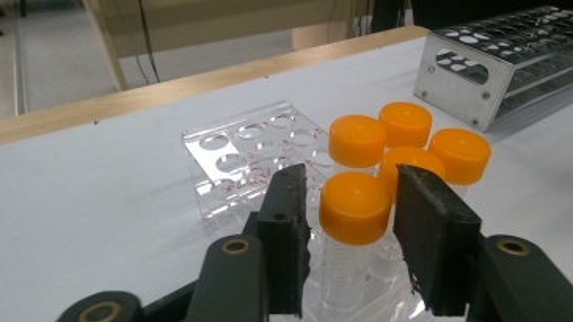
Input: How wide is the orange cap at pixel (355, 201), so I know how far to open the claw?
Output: 1.7 cm
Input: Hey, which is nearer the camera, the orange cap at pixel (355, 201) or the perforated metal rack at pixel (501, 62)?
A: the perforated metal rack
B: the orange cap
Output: B: the orange cap
